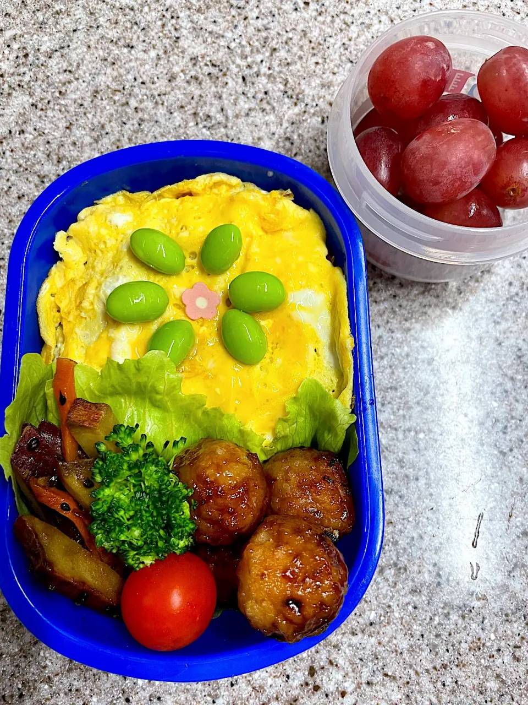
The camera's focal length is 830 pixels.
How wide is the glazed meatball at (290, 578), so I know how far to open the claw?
approx. 3.2 centimetres
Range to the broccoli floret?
approx. 22.0 centimetres
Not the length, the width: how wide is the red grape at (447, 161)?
approx. 2.2 centimetres
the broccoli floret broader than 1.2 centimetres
yes
